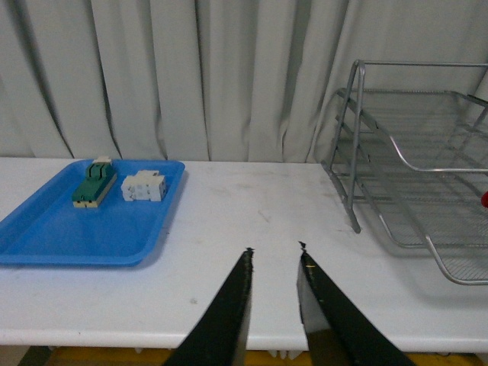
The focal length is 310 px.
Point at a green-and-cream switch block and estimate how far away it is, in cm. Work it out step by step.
Position in the image: (94, 181)
Edge pixels: (84, 178), (108, 191)
Size in pixels = √((108 − 84)² + (191 − 178)²) = 27 px
Physical size ≈ 5.3 cm
Depth = focal length × physical size / size in pixels = 310 × 5.3 / 27 = 60.9 cm
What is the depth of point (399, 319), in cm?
37.9
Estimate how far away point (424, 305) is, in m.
0.398
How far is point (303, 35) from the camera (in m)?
0.596
